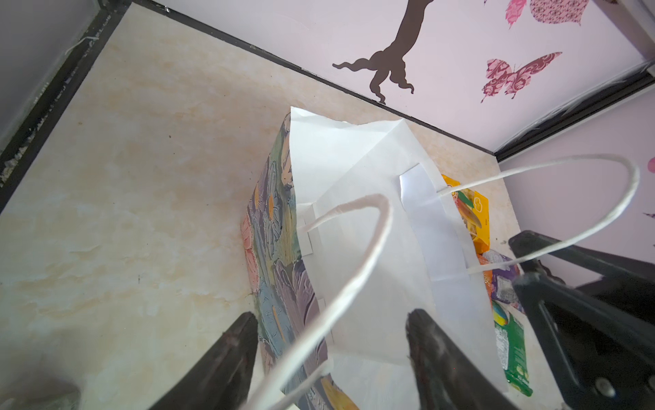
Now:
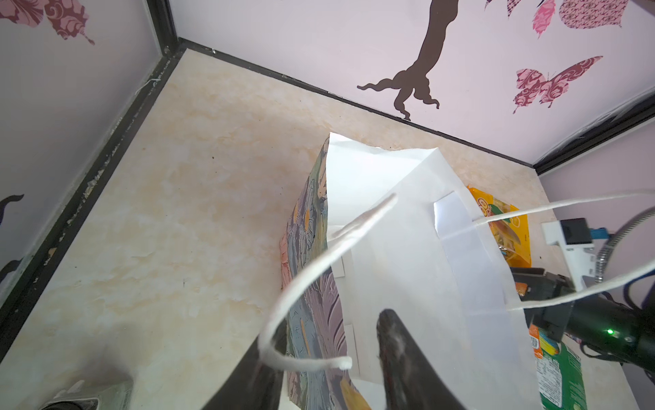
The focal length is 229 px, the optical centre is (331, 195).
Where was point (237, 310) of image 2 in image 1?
[204, 304]
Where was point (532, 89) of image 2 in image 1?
[499, 80]
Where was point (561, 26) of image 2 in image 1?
[530, 19]
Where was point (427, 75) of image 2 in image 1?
[403, 58]
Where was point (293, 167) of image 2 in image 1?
[263, 149]
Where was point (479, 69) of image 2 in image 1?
[453, 55]
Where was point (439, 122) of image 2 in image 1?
[413, 107]
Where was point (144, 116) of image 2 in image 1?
[79, 83]
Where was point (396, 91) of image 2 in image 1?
[372, 73]
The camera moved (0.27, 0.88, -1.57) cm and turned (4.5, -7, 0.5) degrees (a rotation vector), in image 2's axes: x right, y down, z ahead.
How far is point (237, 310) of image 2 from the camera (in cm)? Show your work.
Same point in image 1: (204, 304)
Lens distortion: small, but non-square pixels can throw off triangulation
Estimated depth ≈ 33.8 cm
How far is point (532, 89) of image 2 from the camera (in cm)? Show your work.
Same point in image 1: (499, 80)
Lens distortion: small, but non-square pixels can throw off triangulation
Estimated depth ≈ 62.3 cm
